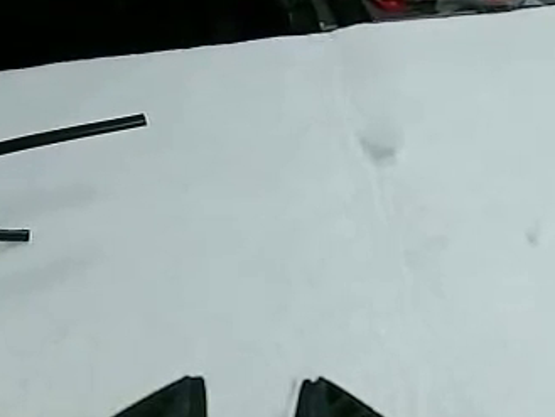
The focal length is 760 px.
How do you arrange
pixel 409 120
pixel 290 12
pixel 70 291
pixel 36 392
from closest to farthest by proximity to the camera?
pixel 36 392, pixel 70 291, pixel 409 120, pixel 290 12

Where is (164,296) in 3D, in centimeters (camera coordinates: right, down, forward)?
(-4.7, 3.6, 31.0)

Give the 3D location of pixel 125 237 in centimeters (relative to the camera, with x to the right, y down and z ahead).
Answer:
(-6.8, 1.3, 33.7)

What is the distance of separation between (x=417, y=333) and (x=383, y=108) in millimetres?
145

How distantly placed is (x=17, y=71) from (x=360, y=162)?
208 millimetres

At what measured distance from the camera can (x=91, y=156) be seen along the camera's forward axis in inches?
14.97

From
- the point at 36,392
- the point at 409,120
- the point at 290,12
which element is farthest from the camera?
the point at 290,12

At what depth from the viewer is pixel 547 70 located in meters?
0.420

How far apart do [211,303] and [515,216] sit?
0.455 feet

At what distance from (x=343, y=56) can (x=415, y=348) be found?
20.5cm

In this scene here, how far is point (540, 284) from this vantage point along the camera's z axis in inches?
12.15

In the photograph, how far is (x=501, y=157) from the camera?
0.368 metres

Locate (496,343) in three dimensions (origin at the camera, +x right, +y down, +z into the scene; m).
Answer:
(0.083, 0.051, 0.288)

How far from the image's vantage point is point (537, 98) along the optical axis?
0.401 metres

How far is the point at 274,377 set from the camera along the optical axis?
0.917 feet

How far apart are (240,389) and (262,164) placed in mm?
129

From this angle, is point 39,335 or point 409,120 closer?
point 39,335

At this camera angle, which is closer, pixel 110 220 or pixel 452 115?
pixel 110 220

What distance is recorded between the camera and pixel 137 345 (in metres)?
0.292

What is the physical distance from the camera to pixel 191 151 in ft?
1.246

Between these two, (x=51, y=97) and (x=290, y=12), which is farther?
(x=290, y=12)

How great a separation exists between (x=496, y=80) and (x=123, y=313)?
9.30 inches

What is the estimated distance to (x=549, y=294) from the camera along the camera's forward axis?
0.305m
